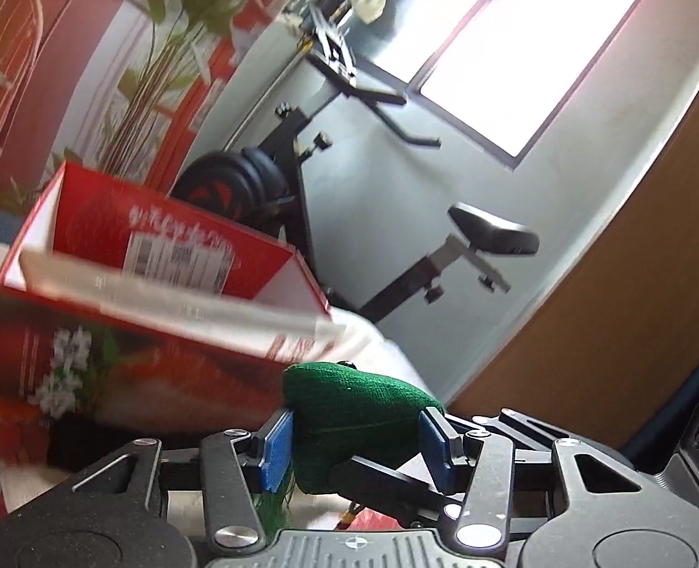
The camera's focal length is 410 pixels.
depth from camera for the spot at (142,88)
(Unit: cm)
73.4 centimeters.
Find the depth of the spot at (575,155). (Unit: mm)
1099 millimeters.
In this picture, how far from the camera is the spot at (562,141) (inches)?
43.9 inches.
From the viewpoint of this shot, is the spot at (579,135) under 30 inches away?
Nope.
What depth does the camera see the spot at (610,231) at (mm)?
577 millimeters.
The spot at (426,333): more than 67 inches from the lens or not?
Nope.
